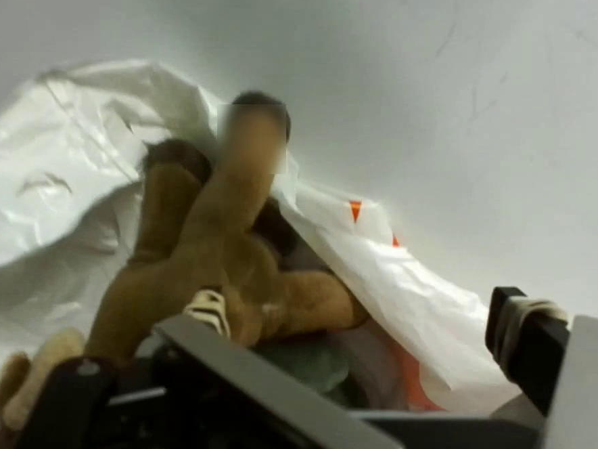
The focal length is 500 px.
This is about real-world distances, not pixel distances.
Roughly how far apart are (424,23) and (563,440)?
0.203 meters

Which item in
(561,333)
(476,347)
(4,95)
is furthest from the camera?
(4,95)

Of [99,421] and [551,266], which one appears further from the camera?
[551,266]

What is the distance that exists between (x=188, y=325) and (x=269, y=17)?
7.38 inches

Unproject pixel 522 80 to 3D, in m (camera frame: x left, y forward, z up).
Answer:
(-0.100, 0.233, 0.065)

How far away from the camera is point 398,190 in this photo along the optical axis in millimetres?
260

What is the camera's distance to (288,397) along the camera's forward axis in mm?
88

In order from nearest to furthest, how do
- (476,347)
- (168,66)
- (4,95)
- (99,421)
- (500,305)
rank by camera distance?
(99,421) < (500,305) < (476,347) < (168,66) < (4,95)

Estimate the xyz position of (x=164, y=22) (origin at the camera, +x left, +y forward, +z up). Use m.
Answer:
(0.074, 0.269, 0.110)

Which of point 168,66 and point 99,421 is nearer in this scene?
point 99,421

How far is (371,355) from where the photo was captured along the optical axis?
0.255 m

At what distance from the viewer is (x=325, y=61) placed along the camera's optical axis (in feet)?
0.830

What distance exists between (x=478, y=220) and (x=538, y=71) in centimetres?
7.2

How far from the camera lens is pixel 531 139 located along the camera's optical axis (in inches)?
9.37

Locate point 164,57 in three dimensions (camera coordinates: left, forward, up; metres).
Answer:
(0.075, 0.273, 0.093)

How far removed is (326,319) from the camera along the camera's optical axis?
0.751 feet

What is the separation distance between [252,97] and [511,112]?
0.126m

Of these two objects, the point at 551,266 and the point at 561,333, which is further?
the point at 551,266

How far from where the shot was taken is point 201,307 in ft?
0.448

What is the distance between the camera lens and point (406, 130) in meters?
0.251

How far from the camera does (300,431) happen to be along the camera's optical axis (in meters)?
0.080

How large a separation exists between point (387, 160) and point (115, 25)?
17.0 centimetres

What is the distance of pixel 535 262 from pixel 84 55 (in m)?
0.270
